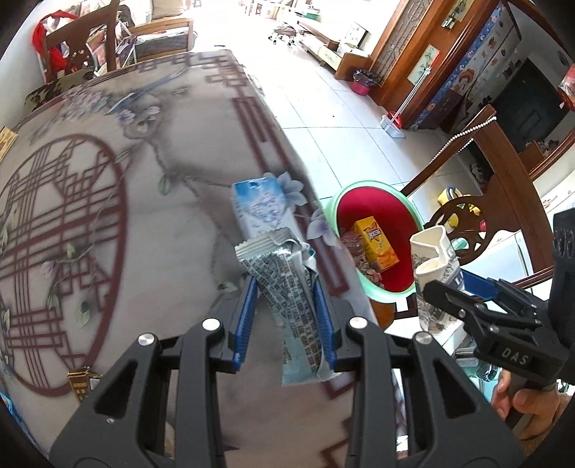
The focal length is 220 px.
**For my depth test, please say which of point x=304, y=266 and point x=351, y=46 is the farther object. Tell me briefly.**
Point x=351, y=46.

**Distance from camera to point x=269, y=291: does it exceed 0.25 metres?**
No.

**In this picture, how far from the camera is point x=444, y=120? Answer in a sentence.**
Its depth is about 2.2 metres.

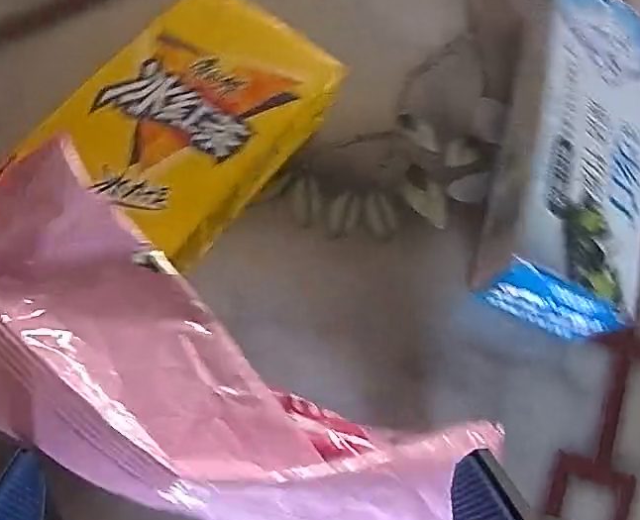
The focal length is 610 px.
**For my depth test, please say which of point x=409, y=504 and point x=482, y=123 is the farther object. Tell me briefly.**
Point x=482, y=123.

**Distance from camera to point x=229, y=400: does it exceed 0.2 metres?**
No.

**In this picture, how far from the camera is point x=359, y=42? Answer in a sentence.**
Its depth is about 0.2 metres.

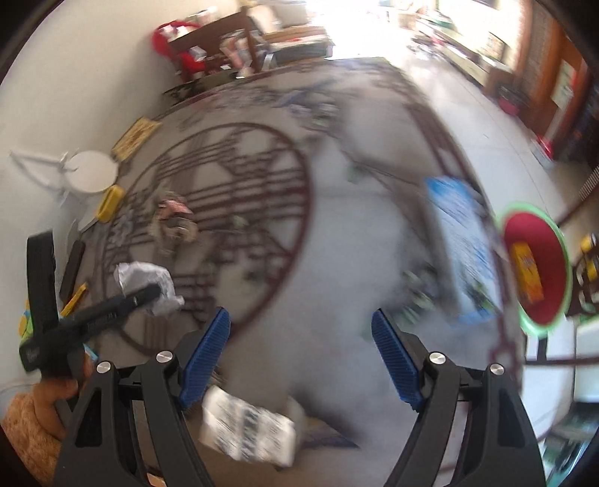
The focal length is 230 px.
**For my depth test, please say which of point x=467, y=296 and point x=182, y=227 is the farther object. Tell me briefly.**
Point x=182, y=227.

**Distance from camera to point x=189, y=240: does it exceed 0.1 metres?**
Yes.

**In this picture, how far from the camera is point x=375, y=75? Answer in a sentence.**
Its depth is about 0.4 metres.

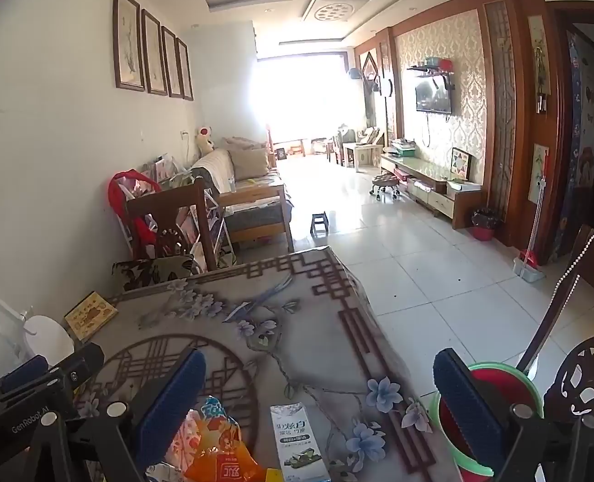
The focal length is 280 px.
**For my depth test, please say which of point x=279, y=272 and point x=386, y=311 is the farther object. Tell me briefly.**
Point x=386, y=311.

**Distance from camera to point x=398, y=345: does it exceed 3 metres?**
No.

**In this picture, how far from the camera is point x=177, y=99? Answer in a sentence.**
Its depth is about 2.3 metres.

